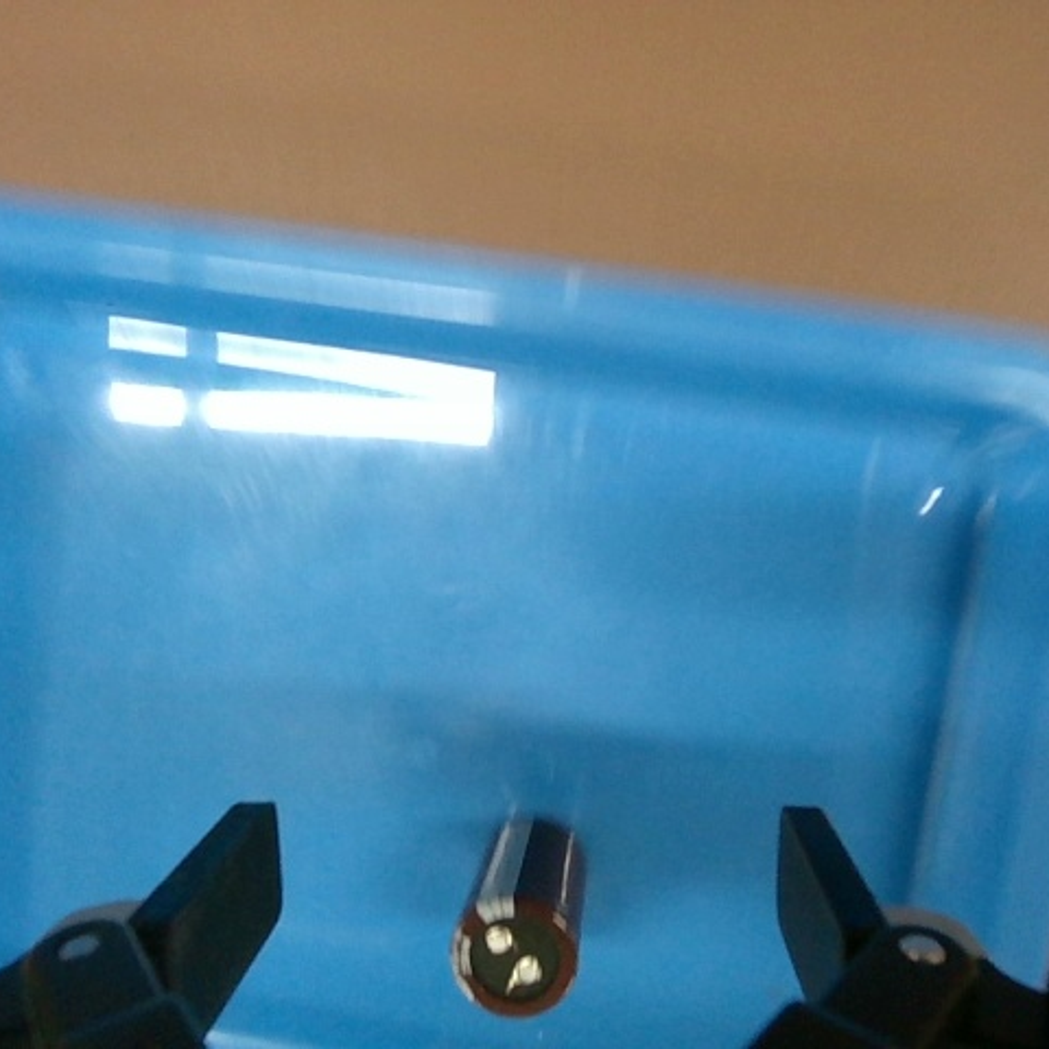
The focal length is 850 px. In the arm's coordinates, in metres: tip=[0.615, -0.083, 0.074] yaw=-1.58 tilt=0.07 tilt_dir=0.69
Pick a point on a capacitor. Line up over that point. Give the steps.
Capacitor: pixel (521, 921)
Going straight down, the gripper lands at: (557, 742)
Gap right in the picture ≈ -0.005 m
Gap up in the picture ≈ -0.029 m
Picture right, in the arm's axes = (cos(yaw), sin(yaw)) = (cos(-1.58), sin(-1.58)) = (-0.009, -1.000)
Picture up, in the arm's axes = (-sin(yaw), cos(yaw)) = (1.000, -0.009)
Move = gap right × picture right + gap up × picture up = -0.005 × (-0.009, -1.000) + (-0.029) × (1.000, -0.009) = (-0.029, 0.005) m
Goal = tip + move = (0.615, -0.083) + (-0.029, 0.005) = (0.586, -0.078) m
Length of the move = √((-0.029)² + 0.005²) = 0.029 m
Already lined up (within 0.02 m)? 0.029 ≥ 0.02, so no
